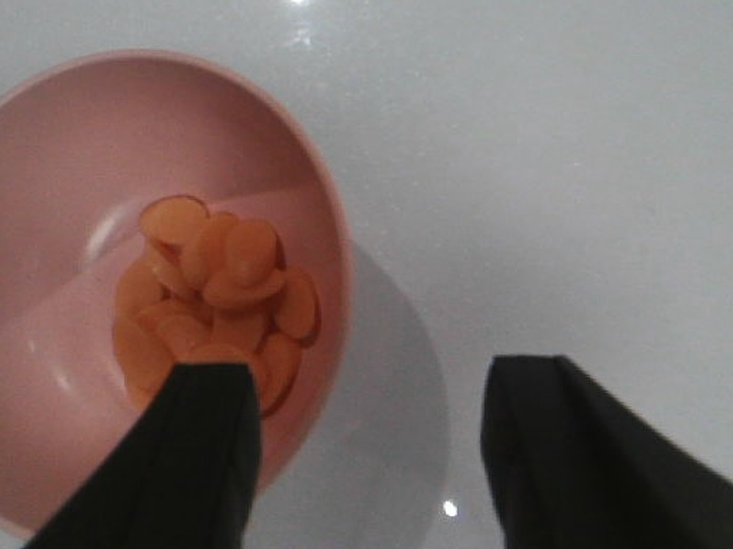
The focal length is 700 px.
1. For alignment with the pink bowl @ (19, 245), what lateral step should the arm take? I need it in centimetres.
10.8 centimetres left.
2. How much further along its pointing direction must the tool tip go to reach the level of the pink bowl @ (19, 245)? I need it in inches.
4.2 inches.
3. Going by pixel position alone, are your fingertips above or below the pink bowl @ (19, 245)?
Below.
